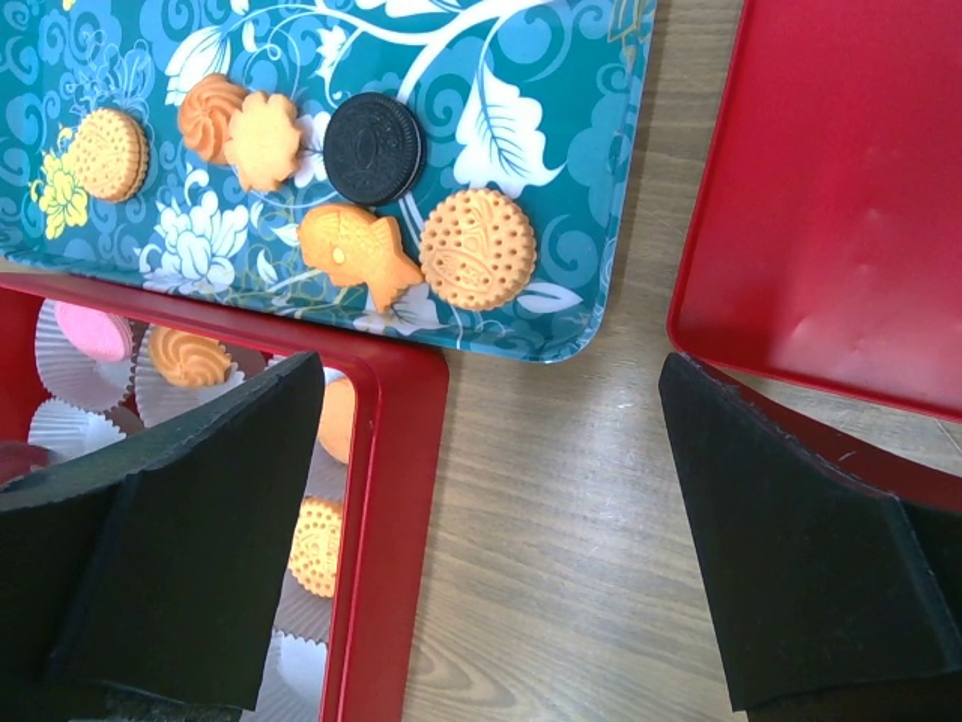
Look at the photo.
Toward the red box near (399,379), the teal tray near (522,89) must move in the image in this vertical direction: down.
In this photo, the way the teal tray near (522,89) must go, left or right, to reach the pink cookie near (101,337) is left.
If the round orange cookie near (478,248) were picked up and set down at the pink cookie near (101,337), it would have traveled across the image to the left.
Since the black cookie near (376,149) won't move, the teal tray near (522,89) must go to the left in the image to meet it.
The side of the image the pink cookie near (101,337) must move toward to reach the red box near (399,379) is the right.
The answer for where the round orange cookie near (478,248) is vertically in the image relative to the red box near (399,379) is up.
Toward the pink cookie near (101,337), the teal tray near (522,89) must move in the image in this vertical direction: down.
